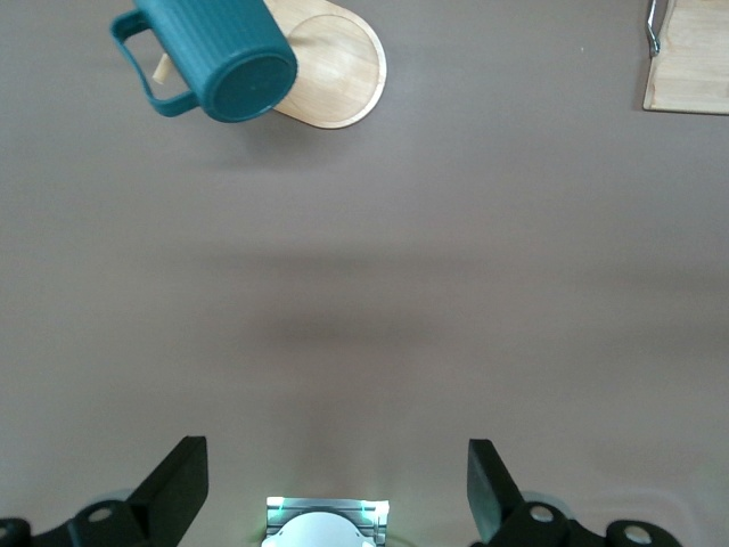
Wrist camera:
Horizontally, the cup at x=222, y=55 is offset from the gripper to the left.
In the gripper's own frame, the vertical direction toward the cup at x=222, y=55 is up.
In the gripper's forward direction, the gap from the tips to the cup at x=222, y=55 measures 5.0 inches.
